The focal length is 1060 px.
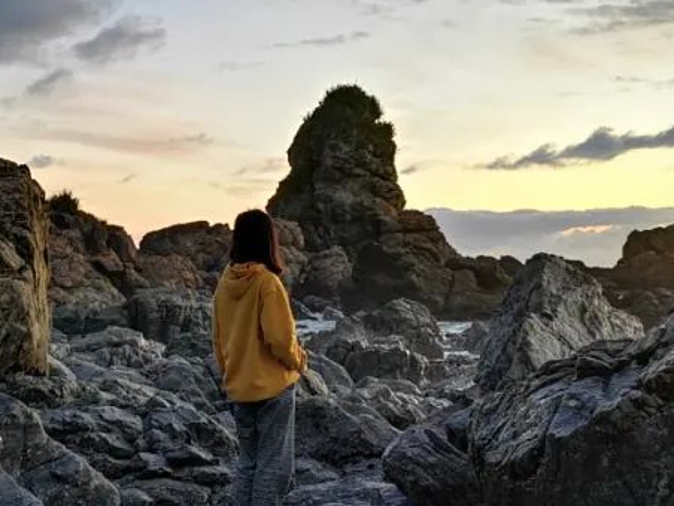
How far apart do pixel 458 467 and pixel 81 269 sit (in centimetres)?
3696

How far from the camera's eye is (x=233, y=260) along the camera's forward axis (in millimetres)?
10884

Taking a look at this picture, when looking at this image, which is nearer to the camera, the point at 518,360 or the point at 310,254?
the point at 518,360

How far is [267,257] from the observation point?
36.0ft

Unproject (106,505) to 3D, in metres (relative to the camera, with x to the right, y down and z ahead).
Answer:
(-2.69, 2.94, 12.39)

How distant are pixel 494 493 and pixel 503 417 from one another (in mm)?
868

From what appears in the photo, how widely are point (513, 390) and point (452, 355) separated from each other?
3072 cm

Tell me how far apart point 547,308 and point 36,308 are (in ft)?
25.2

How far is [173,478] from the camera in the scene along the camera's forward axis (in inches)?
556

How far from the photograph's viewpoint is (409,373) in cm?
3278

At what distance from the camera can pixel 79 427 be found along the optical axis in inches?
574

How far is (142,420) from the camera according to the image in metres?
15.6

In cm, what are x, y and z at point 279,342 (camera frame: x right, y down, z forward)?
(-59, 88, 1063)

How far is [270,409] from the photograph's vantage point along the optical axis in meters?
10.8

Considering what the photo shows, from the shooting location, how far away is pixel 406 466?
37.2ft

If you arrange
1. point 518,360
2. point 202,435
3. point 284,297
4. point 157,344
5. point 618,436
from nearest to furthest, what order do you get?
point 618,436
point 284,297
point 518,360
point 202,435
point 157,344

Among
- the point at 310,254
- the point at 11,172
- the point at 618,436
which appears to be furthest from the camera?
the point at 310,254

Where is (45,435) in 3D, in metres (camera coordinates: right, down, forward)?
(-3.54, 2.23, 12.72)

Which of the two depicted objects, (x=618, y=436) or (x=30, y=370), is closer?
(x=618, y=436)

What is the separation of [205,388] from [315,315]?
124 feet

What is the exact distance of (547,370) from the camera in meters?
10.0

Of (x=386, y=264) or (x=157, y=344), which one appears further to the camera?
(x=386, y=264)

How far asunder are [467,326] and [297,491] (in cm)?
4667
